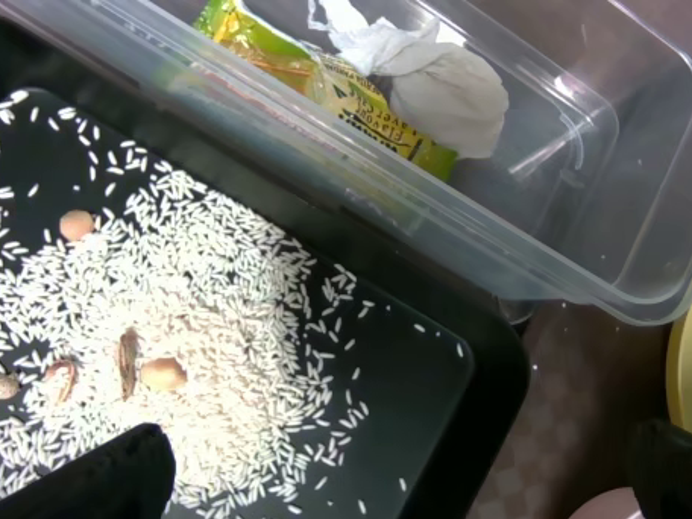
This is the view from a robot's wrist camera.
Would the gripper have to move left or right to meet the black tray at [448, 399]?
Options: right | left
Answer: right
How far in front of the tool tip does the black tray sit along the gripper's axis, ignoring sideways offset?
Options: 2.8 inches | 4.7 inches | 1.6 inches | 1.0 inches
Answer: 4.7 inches
